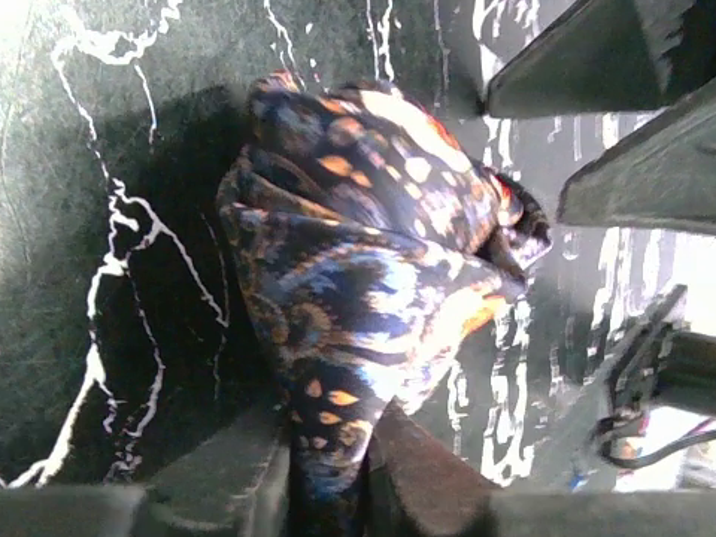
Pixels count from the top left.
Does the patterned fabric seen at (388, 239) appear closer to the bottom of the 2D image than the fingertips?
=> no
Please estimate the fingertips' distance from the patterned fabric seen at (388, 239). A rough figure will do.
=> 0.06 meters
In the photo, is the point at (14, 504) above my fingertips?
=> no
